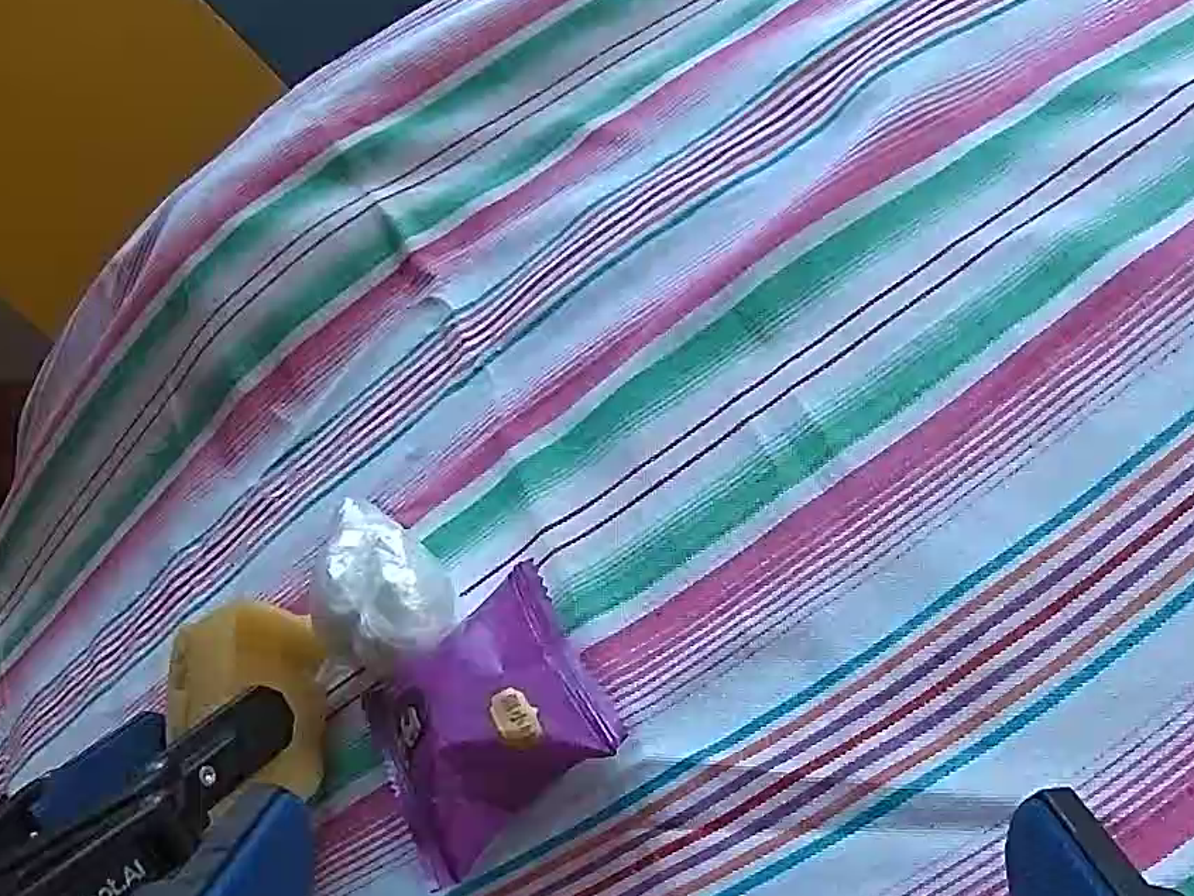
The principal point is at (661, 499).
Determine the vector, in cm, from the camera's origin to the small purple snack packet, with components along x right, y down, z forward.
-3.7, 3.8, 18.6
